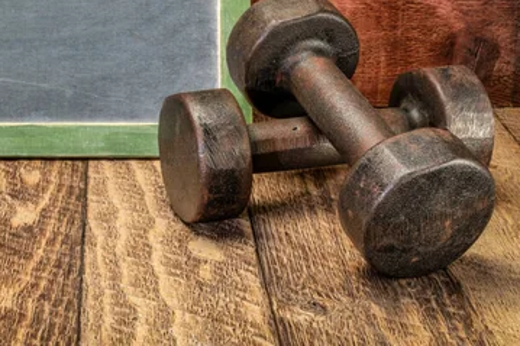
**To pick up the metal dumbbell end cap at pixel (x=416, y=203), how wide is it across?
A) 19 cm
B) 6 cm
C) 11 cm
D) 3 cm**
C) 11 cm

